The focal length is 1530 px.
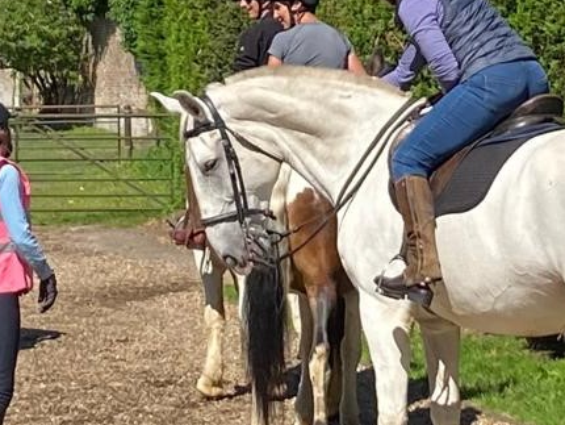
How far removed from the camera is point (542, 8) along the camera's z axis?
10.3 metres

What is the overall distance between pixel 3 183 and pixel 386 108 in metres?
1.93

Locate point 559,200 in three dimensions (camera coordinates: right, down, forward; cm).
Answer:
(108, -4, 594)

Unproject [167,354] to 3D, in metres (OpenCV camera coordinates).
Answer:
(-0.86, 1.06, 11.74)

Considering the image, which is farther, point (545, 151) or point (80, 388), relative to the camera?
point (80, 388)

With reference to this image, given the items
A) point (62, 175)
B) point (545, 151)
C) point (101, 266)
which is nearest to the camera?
point (545, 151)

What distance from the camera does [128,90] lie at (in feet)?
107

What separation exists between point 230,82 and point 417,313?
1.39 metres

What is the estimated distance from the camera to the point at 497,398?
9.73m

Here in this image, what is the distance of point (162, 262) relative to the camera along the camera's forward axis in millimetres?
16524

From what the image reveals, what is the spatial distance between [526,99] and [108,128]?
2641 centimetres

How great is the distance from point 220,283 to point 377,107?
326 cm

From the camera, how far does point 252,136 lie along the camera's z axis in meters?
7.14

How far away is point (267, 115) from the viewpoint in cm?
711

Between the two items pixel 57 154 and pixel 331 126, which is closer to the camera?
pixel 331 126

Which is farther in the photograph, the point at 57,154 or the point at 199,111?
the point at 57,154

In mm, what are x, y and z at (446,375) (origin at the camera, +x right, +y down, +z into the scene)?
(744, 740, 6997)

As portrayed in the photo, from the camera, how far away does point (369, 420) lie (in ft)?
31.1

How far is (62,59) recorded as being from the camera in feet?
117

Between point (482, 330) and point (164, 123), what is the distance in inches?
605

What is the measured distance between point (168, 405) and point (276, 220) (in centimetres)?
286

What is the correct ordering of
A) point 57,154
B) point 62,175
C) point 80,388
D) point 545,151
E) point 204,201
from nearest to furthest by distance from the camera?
point 545,151
point 204,201
point 80,388
point 62,175
point 57,154

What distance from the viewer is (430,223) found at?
6408mm
